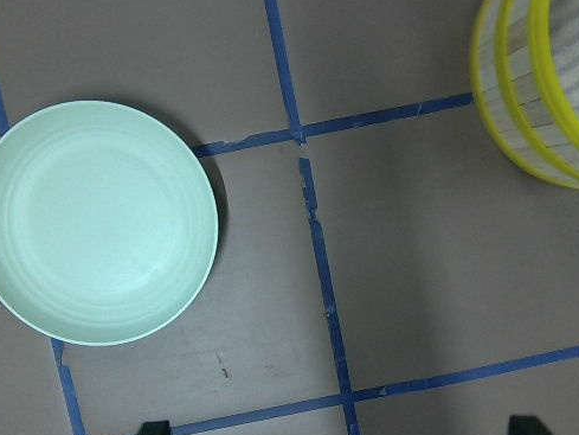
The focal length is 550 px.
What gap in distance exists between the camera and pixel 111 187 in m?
0.47

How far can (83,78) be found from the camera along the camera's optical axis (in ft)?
1.52

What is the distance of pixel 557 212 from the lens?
1.563ft

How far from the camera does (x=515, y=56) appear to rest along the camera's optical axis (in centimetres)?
38.1

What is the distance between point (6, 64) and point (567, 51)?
43.2cm

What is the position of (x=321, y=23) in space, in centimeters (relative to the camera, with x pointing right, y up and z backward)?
(2.7, 16.2, -46.3)

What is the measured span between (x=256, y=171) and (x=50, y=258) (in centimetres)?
19.1

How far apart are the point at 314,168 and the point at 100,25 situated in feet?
0.70

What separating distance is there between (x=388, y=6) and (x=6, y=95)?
327mm

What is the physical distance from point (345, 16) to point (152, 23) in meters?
0.16

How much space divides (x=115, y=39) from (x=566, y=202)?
40.8 cm

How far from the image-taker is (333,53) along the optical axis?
18.31 inches

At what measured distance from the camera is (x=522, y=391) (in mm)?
486

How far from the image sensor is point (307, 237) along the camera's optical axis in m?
0.48

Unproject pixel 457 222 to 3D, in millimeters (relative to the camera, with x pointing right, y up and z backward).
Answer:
(146, -4, -476)

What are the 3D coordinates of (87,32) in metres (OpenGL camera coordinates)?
(-0.168, 0.153, -0.461)

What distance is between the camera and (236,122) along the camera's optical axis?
1.536ft

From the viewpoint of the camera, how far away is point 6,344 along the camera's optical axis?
0.48 meters
